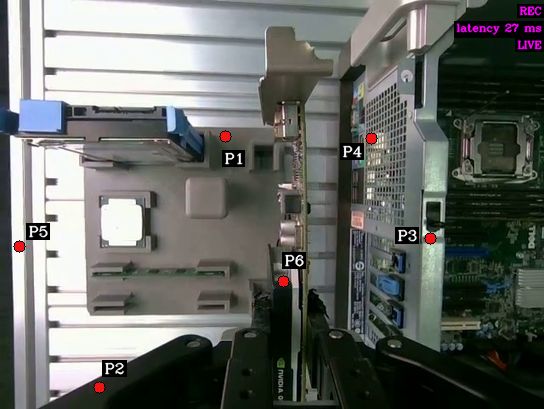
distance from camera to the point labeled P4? 32cm
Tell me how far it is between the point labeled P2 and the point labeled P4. 29cm
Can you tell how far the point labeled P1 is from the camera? 37cm
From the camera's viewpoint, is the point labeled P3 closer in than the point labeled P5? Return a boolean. True
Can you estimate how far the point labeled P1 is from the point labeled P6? 27cm
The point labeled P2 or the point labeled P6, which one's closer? The point labeled P2
